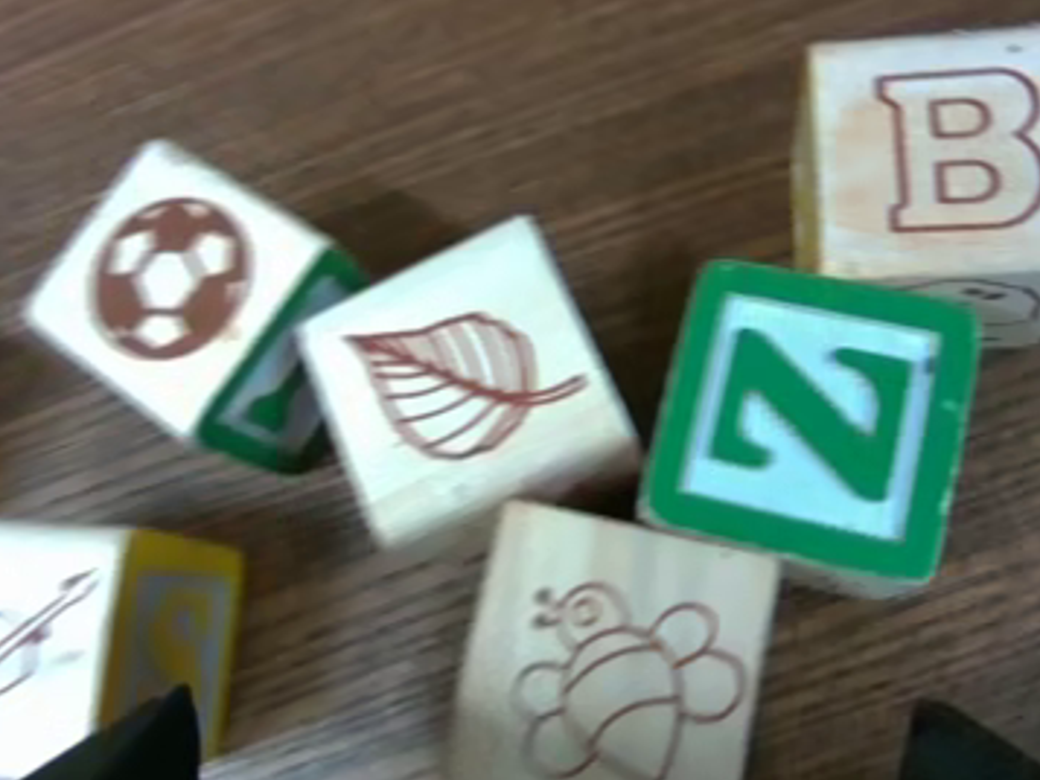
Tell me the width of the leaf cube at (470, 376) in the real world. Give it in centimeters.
I'd say 3.2 centimeters.

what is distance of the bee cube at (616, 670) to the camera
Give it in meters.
I'd estimate 0.098 meters.

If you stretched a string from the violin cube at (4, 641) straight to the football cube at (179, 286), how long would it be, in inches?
The distance is about 1.9 inches.

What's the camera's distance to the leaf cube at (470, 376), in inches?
About 4.4 inches.

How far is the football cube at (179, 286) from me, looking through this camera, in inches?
I'd estimate 4.9 inches.

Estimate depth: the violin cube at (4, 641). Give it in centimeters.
It's 11.4 centimeters away.

